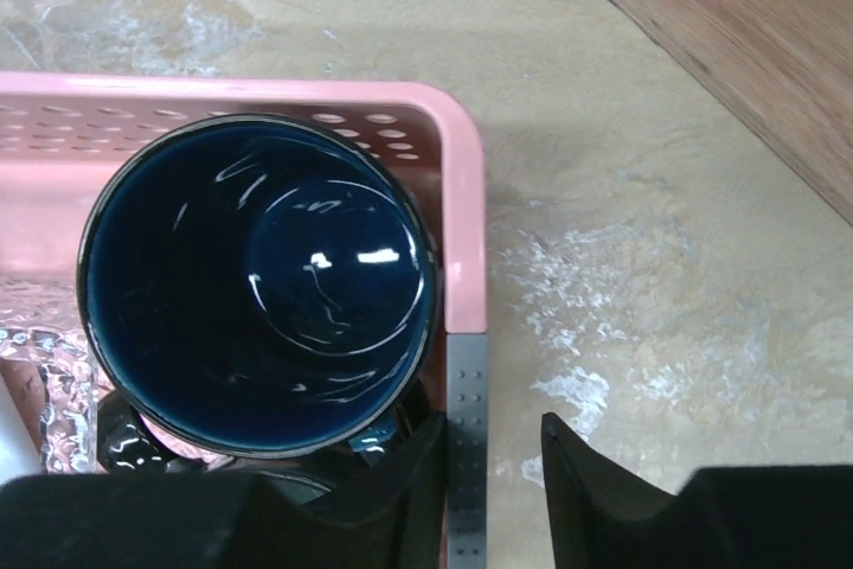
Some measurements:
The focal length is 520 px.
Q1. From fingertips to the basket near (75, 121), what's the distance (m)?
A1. 0.16

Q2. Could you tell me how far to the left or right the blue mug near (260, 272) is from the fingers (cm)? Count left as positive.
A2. 8

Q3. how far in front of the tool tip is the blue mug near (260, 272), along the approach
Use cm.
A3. 6

